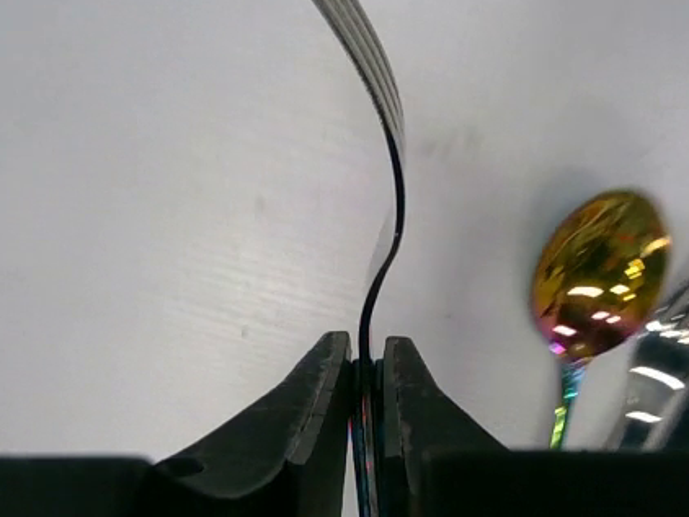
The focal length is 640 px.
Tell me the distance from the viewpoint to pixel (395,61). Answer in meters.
0.21m
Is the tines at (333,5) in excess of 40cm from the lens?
No
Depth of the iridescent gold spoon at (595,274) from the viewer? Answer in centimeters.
19cm
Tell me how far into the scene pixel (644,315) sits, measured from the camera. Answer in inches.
7in
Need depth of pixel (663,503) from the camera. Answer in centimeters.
3cm
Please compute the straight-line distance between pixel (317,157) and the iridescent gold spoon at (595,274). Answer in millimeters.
100mm
